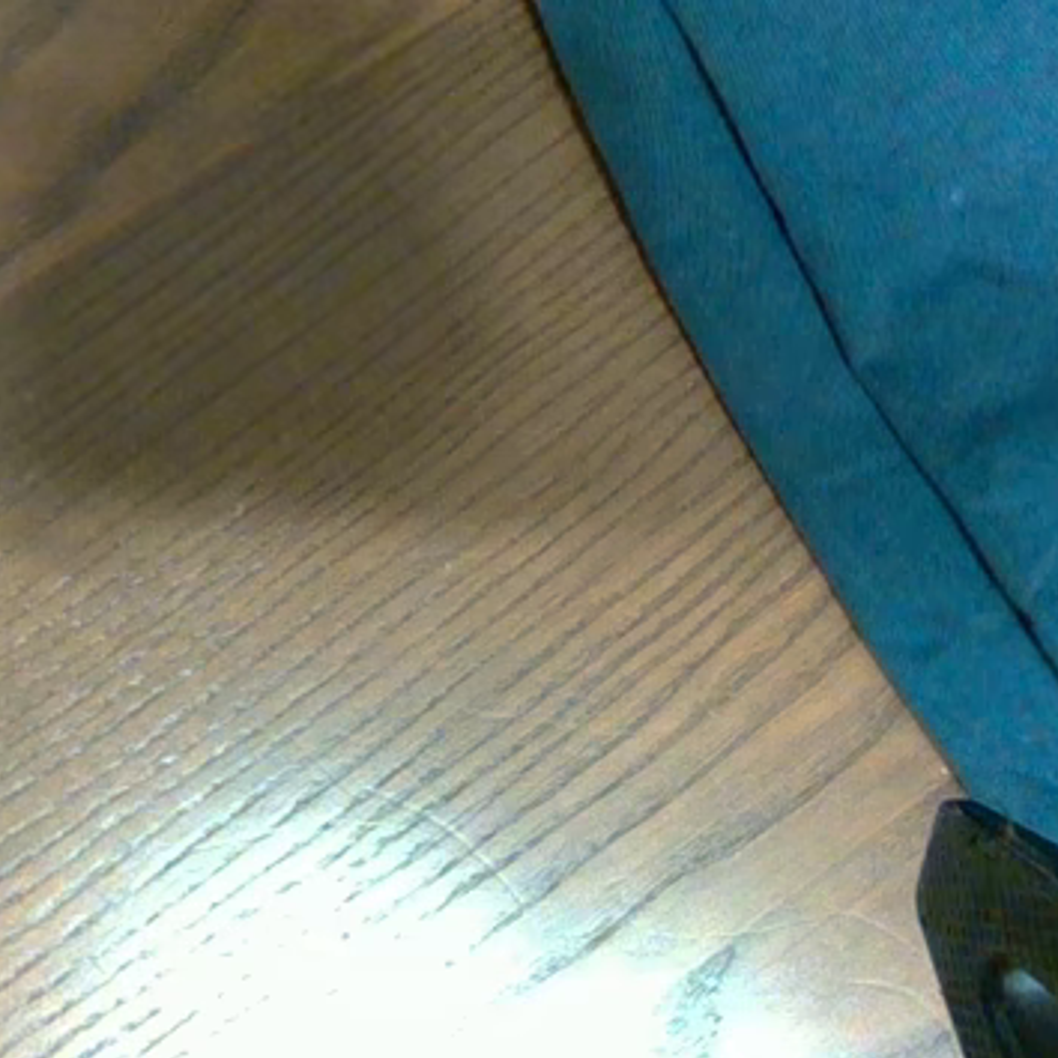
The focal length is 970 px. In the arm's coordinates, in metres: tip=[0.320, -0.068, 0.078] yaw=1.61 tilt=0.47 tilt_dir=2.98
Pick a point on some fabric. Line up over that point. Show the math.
Fabric: at (1020, 219)
Going straight down, the gripper lands at: (391, 735)
Error right in the image ≈ 0.117 m
Error up in the image ≈ 0.096 m
Image right, in the arm's axes = (cos(yaw), sin(yaw)) = (cos(1.61), sin(1.61)) = (-0.039, 0.999)
Image up, in the arm's axes = (-sin(yaw), cos(yaw)) = (-0.999, -0.039)
Move = error right × image right + error up × image up = 0.117 × (-0.039, 0.999) + 0.096 × (-0.999, -0.039) = (-0.100, 0.113) m
New position = tip + move = (0.320, -0.068) + (-0.100, 0.113) = (0.220, 0.045) m
Length of the move = √((-0.100)² + 0.113²) = 0.151 m
Already lined up (within 0.02 m)? 0.151 ≥ 0.02, so no
